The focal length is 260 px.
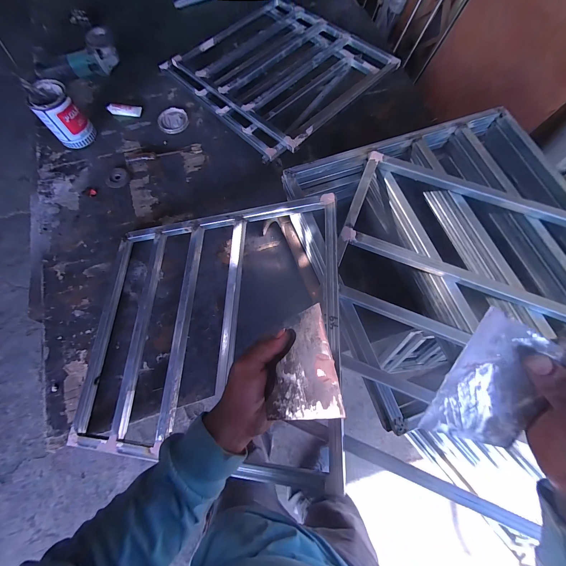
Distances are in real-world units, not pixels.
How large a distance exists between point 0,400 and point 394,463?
1786 millimetres

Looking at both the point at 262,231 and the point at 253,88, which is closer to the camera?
the point at 262,231

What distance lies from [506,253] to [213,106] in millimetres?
888

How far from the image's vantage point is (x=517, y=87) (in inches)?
32.27

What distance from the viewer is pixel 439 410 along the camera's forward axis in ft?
0.78

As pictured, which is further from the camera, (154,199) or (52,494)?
(52,494)

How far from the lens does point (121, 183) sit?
0.75 metres

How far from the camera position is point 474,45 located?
892 millimetres

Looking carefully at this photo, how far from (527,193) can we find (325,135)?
0.54 m

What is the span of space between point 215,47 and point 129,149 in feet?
1.53

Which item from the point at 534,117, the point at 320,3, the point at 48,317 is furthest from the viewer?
the point at 320,3

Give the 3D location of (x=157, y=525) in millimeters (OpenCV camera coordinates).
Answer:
(-128, 249, 272)

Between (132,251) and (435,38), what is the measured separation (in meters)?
1.40

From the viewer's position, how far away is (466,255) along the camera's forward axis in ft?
1.83

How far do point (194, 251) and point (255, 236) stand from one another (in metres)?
0.17

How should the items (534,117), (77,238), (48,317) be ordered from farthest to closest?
(534,117), (77,238), (48,317)

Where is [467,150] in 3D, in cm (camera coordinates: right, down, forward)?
(42.4, -30.4, 60.7)

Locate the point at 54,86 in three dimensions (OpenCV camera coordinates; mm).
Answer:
(-617, -531, 715)

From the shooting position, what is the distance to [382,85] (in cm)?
84.9

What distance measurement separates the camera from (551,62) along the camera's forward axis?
2.397 feet

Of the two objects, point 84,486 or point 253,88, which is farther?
point 84,486

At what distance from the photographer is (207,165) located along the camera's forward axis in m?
0.78

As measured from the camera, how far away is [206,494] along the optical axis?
286 mm
